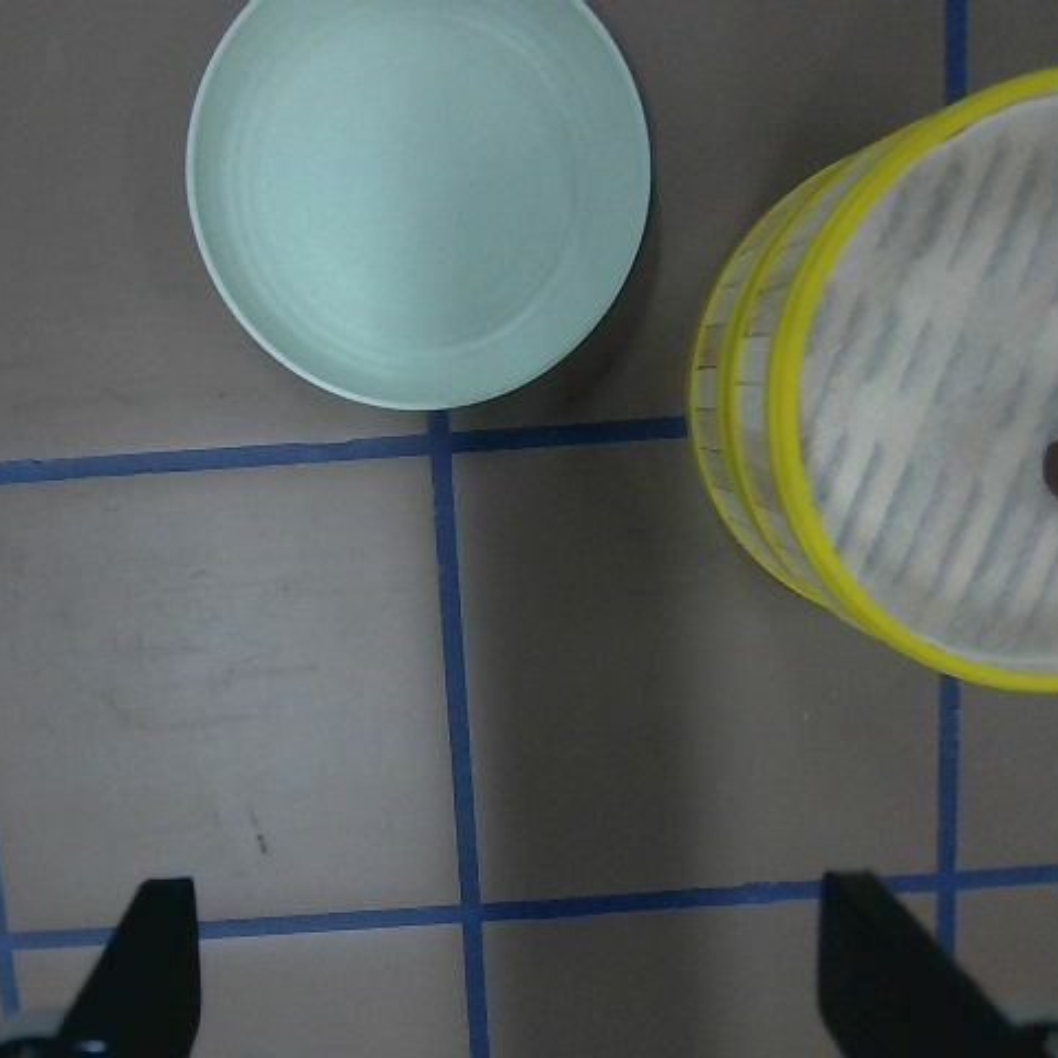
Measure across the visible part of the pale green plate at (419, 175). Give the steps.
True size ~ 19.7 cm
Edge pixels: (190, 203), (646, 203)
Size in the image = 646 - 190 = 456 px
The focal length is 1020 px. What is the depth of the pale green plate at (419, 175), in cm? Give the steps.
Distance = focal length * true size / size in the image = 1020 * 19.7 / 456 = 44.1 cm
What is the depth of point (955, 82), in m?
0.454
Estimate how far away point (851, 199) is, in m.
0.345
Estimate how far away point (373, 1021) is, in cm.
52.6
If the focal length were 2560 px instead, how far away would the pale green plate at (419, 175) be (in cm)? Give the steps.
Distance = focal length * true size / size in the image = 2560 * 19.7 / 456 = 110.6 cm
